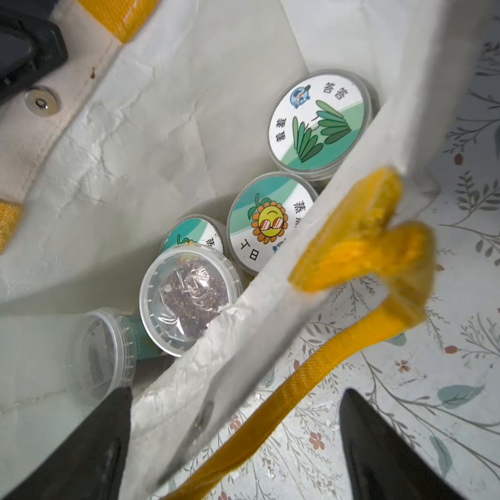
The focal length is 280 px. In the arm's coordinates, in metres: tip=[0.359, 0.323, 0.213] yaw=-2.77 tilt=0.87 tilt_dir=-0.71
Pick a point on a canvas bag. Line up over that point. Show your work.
Canvas bag: pixel (150, 150)
Where the gripper would land: (342, 359)
Error right in the picture ~ -0.100 m
Error up in the picture ~ 0.147 m
Picture right, in the arm's axes = (cos(yaw), sin(yaw)) = (cos(-2.77), sin(-2.77)) = (-0.932, -0.363)
Picture up, in the arm's axes = (-sin(yaw), cos(yaw)) = (0.363, -0.932)
Move = error right * picture right + error up * picture up = -0.100 * (-0.932, -0.363) + 0.147 * (0.363, -0.932) = (0.147, -0.101) m
New position = tip + move = (0.359, 0.323) + (0.147, -0.101) = (0.506, 0.222) m
Length of the move = sqrt(0.147**2 + (-0.101)**2) = 0.178 m
Lined up before the move (within 0.02 m)? 0.178 >= 0.02, so no
